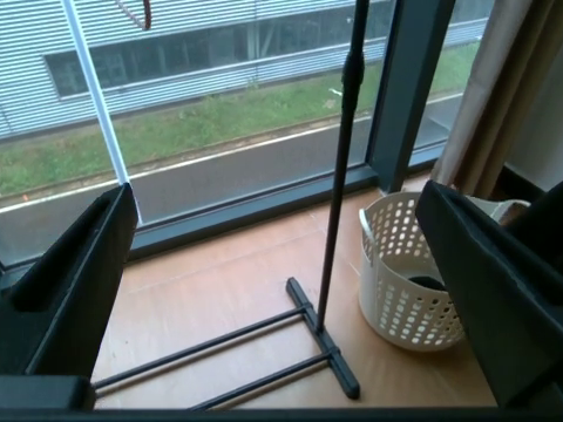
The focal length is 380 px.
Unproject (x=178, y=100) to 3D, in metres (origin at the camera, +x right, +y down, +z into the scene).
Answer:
(-0.307, -0.330, 1.116)

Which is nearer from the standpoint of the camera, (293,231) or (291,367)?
(291,367)

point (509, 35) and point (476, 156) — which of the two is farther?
point (476, 156)

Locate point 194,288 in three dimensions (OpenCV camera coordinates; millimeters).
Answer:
(-290, 254, 1240)

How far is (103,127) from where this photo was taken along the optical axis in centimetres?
106.0

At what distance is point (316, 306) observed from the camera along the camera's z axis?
1224 mm

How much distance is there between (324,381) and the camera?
3.477ft

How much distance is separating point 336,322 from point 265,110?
2.347ft

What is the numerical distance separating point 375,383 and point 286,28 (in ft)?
3.420

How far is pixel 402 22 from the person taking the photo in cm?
128.1

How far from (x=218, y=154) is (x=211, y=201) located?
0.197m

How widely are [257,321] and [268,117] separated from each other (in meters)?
0.666

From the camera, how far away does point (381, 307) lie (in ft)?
3.396

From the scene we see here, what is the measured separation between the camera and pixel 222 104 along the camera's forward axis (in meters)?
1.190

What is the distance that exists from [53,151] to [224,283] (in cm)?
65.4

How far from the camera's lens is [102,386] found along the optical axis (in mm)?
992

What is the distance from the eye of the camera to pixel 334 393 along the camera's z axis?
1042 mm

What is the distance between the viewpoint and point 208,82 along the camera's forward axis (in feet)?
3.694

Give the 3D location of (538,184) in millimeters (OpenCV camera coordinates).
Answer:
(982, -102, 1547)

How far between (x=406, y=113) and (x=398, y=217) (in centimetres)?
41.8
